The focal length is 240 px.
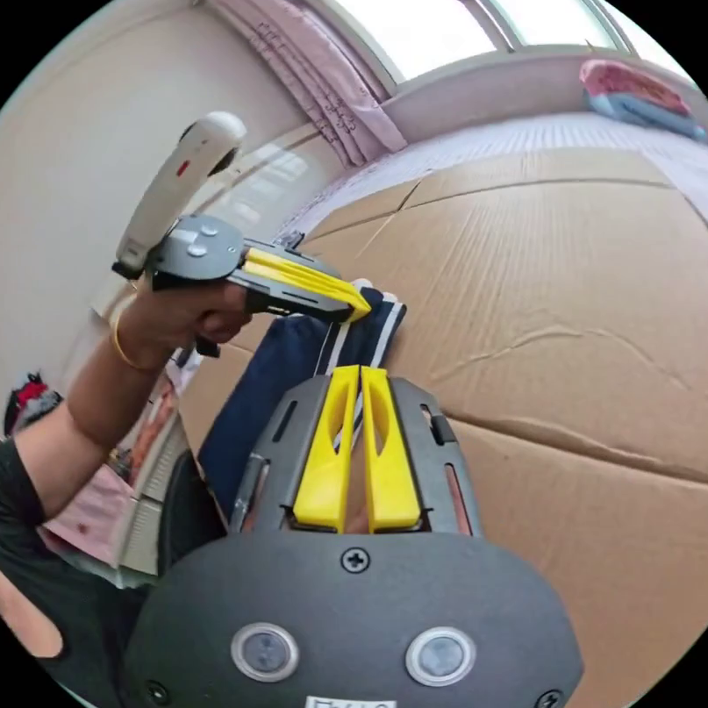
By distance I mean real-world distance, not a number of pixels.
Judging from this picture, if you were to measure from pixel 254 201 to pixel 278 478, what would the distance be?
1.832 m

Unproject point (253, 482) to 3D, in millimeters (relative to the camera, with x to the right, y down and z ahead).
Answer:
(-30, 37, 62)

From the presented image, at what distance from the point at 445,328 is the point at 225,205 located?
166.6cm

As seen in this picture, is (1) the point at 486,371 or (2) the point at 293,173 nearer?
(1) the point at 486,371

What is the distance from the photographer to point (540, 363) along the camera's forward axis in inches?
6.82

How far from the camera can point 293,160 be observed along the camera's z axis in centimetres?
152.3

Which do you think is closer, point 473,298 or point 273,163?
point 473,298

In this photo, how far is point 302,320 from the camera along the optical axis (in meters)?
0.377

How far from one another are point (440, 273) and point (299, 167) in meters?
1.879

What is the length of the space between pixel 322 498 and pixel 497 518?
0.472 ft

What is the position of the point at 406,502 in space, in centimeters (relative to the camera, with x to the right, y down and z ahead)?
(1.5, 4.1, 5.9)

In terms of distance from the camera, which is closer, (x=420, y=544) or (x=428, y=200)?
(x=420, y=544)

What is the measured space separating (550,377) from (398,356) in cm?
15.9

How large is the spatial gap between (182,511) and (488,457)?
2.113 ft

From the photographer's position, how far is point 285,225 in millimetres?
1497

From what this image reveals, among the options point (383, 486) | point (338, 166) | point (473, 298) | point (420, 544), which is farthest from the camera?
point (338, 166)

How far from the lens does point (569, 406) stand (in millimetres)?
139

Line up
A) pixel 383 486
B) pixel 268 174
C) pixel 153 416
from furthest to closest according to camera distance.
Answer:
pixel 268 174, pixel 153 416, pixel 383 486

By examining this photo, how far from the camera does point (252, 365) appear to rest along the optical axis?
429mm

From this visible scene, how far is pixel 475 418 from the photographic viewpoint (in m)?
0.183

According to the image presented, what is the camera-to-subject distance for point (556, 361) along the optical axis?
6.51 inches

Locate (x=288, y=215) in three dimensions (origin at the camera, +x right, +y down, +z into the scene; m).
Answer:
(-0.464, -0.988, 1.569)

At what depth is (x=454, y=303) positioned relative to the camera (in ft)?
0.918
